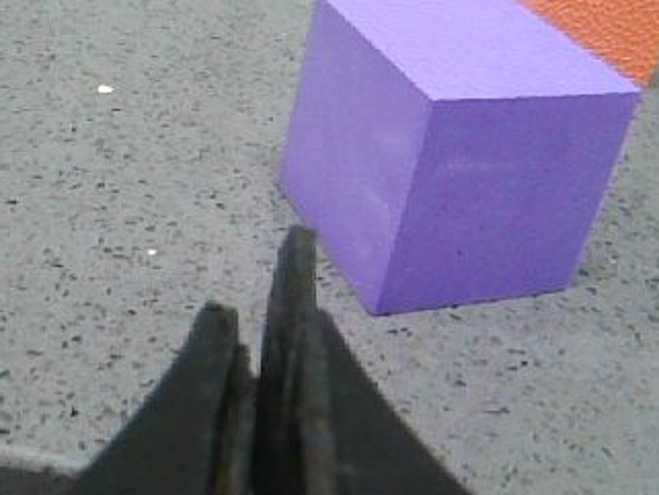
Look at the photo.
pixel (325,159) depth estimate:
26 cm
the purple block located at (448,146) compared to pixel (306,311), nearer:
pixel (306,311)
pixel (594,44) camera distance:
39 cm
